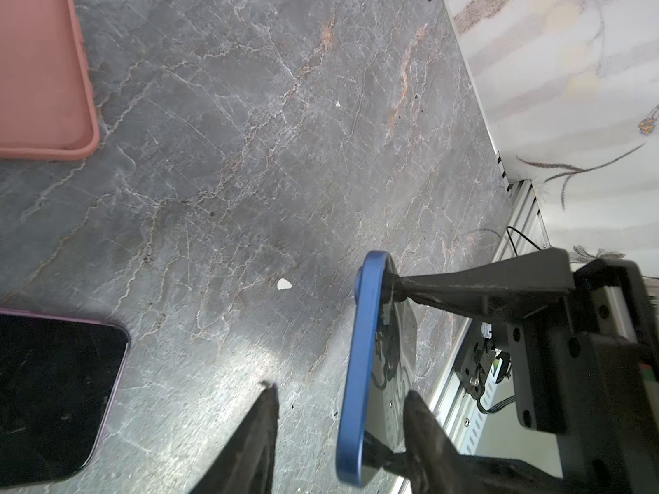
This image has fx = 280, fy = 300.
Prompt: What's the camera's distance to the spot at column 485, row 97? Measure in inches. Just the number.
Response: 20

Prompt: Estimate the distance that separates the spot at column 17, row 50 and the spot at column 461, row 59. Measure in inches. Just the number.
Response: 18

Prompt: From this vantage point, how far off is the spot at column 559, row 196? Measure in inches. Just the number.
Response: 21

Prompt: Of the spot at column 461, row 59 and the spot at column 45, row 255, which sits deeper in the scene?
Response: spot at column 461, row 59

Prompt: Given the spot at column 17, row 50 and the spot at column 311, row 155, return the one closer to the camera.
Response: spot at column 17, row 50

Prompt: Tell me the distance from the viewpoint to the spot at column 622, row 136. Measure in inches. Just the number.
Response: 16

